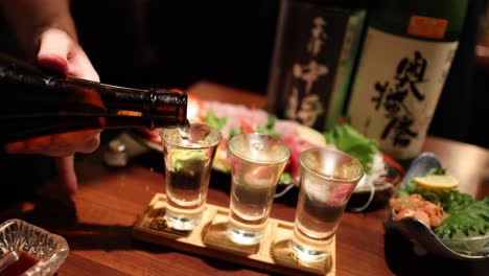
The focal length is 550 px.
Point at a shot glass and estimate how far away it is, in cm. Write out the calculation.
Pixel: (322, 200)
Endpoints: (305, 260), (335, 150)
Size in pixels = sqrt((335 - 305)**2 + (260 - 150)**2) = 114 px
Physical size ~ 8.6 cm
Depth = focal length * physical size / size in pixels = 550 * 8.6 / 114 = 41.5 cm
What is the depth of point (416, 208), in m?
0.453
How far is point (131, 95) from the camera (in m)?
0.386
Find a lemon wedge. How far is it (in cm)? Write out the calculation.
Pixel: (437, 182)
Endpoints: (414, 180), (458, 182)
Size in pixels = sqrt((458 - 414)**2 + (182 - 180)**2) = 44 px
Physical size ~ 3.9 cm
Depth = focal length * physical size / size in pixels = 550 * 3.9 / 44 = 48.8 cm
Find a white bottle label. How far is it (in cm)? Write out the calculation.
Pixel: (398, 90)
Endpoints: (383, 152), (412, 39)
Size in pixels = sqrt((412 - 383)**2 + (152 - 39)**2) = 117 px
Physical size ~ 12.6 cm
Depth = focal length * physical size / size in pixels = 550 * 12.6 / 117 = 59.2 cm
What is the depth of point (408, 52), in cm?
57.9
